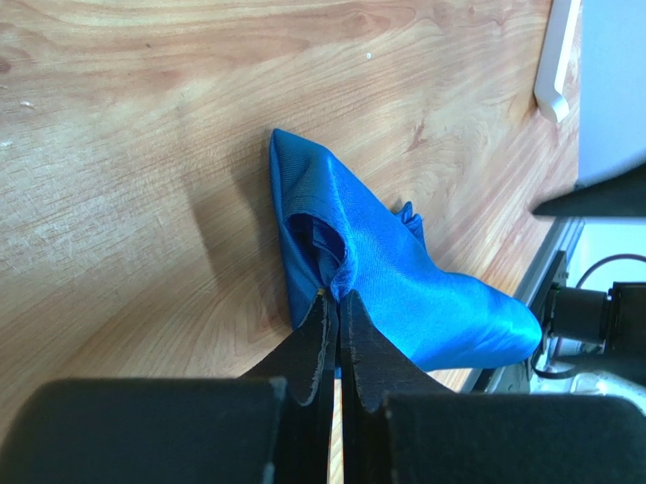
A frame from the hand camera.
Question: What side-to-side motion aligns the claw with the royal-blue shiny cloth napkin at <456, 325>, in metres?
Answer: For the fingers to line up with the royal-blue shiny cloth napkin at <456, 325>, the hand should shift 0.06 m to the right.

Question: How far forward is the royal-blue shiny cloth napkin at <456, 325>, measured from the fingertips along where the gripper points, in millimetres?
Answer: To be level with the royal-blue shiny cloth napkin at <456, 325>, the gripper must still advance 27 mm.

